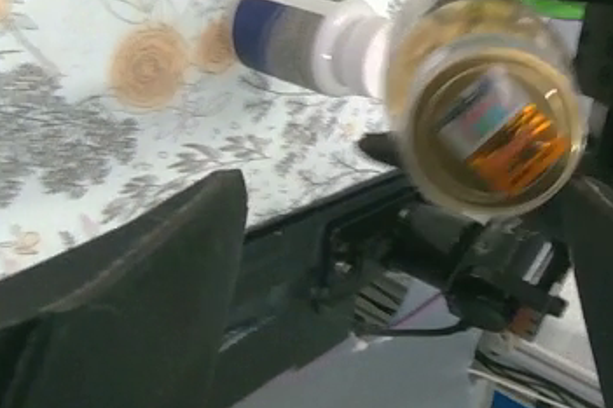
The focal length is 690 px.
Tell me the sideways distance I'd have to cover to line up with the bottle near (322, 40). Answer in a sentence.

The TCP must translate sideways to align with the bottle near (322, 40), by 4.0 cm to the left.

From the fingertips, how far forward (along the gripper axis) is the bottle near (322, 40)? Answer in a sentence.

In the gripper's forward direction, the gap from the tips to the bottle near (322, 40) measures 14.5 cm.

